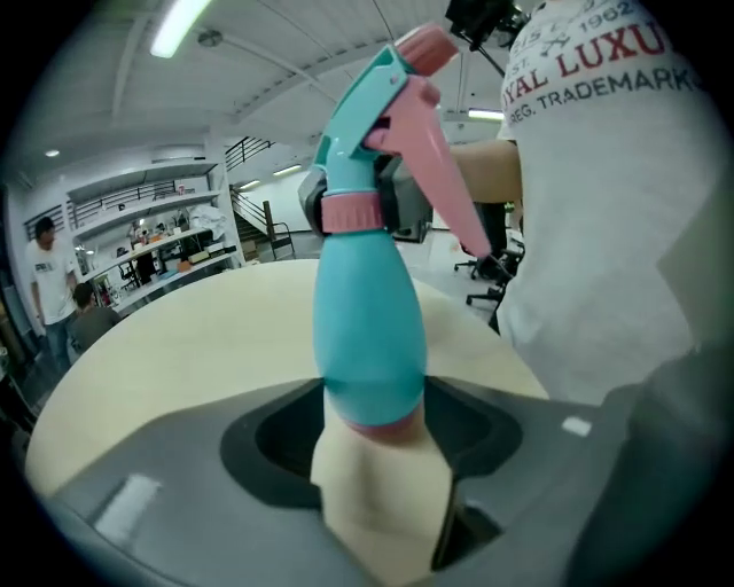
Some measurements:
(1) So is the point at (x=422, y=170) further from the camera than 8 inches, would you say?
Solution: no
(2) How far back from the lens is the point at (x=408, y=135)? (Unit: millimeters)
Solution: approx. 85 millimeters
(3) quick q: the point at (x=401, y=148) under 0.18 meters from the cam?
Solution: yes
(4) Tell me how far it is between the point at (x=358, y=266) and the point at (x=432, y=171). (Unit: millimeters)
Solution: approx. 73 millimeters
